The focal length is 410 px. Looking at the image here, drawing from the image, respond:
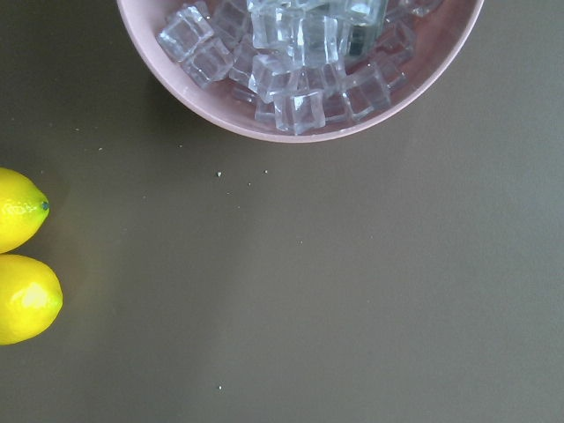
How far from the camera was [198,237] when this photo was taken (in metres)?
0.319

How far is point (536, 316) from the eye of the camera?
30.4 cm

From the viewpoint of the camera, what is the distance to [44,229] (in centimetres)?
32.8

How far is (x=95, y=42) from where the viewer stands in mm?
309

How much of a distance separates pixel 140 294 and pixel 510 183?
0.967ft

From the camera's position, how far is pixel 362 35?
0.225m

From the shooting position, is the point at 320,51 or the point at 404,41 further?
the point at 404,41

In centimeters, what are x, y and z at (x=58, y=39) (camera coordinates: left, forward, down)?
(17.2, 31.1, -13.1)

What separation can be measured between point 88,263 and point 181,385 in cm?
12.5

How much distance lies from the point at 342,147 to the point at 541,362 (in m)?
0.222

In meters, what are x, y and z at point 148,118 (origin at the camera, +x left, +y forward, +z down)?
(0.103, 0.312, -0.070)

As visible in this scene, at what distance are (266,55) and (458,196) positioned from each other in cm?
17.3

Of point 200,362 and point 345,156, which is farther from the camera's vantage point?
point 200,362

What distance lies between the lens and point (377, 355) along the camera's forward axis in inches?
12.47

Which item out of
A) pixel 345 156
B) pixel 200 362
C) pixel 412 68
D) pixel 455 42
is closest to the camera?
pixel 455 42

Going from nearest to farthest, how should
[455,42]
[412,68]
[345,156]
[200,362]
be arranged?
[455,42] → [412,68] → [345,156] → [200,362]

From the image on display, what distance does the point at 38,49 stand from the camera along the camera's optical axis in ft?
1.028

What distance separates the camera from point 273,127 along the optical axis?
0.241m

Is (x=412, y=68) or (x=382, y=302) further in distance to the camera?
(x=382, y=302)

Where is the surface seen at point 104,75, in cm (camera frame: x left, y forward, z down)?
(13.7, 31.1, -10.3)

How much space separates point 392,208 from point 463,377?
14.2 centimetres

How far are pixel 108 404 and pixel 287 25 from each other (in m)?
0.325

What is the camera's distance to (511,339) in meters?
0.307
